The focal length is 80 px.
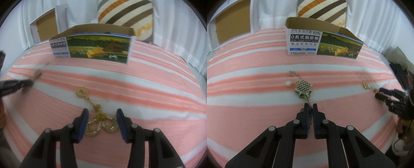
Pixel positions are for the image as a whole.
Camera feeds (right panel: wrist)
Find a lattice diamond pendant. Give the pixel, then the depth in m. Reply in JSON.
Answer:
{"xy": [303, 87], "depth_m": 0.147}

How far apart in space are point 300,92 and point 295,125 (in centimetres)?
7.3

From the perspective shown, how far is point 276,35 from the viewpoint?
32.3 cm

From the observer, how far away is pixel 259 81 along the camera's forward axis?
0.142 meters

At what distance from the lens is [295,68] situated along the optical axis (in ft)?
0.598

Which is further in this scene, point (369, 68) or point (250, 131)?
point (369, 68)

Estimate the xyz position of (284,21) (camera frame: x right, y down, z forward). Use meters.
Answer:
(-0.169, -0.424, 0.391)

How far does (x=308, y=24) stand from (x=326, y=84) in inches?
12.40

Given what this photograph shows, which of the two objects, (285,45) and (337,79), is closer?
(337,79)

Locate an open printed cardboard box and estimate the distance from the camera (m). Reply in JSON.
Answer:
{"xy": [323, 41], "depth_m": 0.200}

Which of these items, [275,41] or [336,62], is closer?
[336,62]

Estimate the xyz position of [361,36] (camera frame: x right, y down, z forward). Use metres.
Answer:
(0.532, -0.501, 0.575)

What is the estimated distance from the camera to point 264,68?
166mm

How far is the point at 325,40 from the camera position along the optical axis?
0.197 m

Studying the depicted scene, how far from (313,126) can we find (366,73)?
26.2cm

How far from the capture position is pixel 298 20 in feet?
0.884

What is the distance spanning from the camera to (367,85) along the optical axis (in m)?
0.198

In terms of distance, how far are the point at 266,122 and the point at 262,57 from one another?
0.180 m

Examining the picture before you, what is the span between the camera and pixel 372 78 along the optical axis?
0.745 feet
